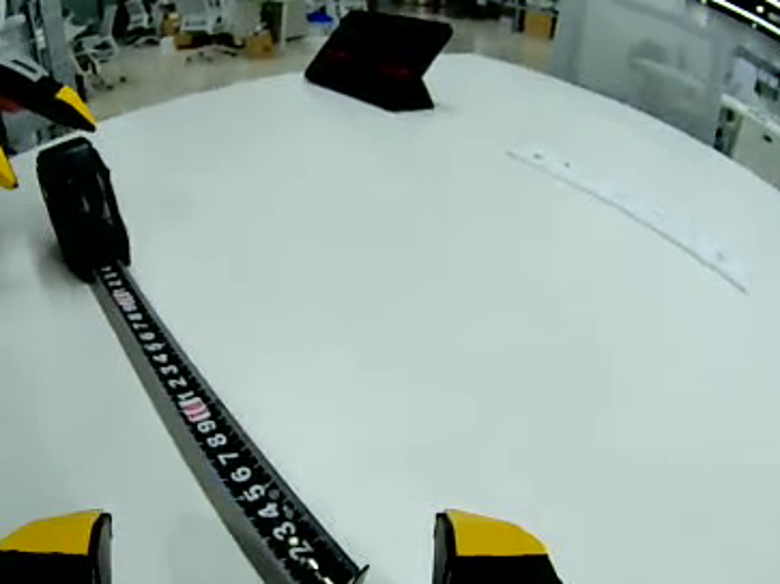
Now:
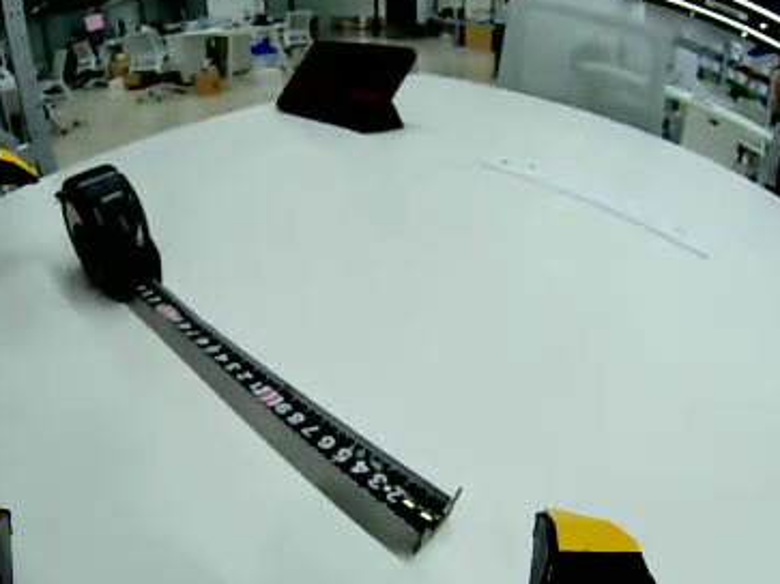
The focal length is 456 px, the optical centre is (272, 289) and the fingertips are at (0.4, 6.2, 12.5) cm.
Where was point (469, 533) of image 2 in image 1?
out of view
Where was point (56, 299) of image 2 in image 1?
[28, 273]
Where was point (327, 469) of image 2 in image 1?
[233, 507]
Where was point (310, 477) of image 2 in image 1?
[218, 509]
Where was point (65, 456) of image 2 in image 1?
out of view
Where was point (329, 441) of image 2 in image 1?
[245, 473]
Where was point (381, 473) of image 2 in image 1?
[291, 522]
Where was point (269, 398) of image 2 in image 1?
[195, 412]
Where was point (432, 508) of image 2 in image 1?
[337, 575]
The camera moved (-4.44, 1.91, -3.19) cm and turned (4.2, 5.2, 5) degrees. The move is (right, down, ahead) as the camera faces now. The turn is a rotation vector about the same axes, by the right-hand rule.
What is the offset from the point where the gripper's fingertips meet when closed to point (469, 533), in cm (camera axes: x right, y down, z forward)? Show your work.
Match in image 1: out of view, so can't triangulate
Depth by eye ~ 15.7 cm
Right of the camera ~ 8.2 cm
Down from the camera ~ 10.2 cm
Offset = (right, down, depth) - fingertips = (8.2, 10.2, 15.7) - (0.4, 6.2, 12.5) = (7.8, 4.0, 3.2) cm
Would the fingertips close on that exact spot? no
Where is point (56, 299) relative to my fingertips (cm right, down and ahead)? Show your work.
Match in image 1: (28, 273)
Lens distortion: too large to triangulate
Depth by eye ~ 31.9 cm
Right of the camera ~ -16.4 cm
Down from the camera ~ 0.8 cm
Offset = (right, down, depth) - fingertips = (-16.4, 0.8, 31.9) - (0.4, 6.2, 12.5) = (-16.8, -5.4, 19.4) cm
Would the fingertips close on that exact spot? no
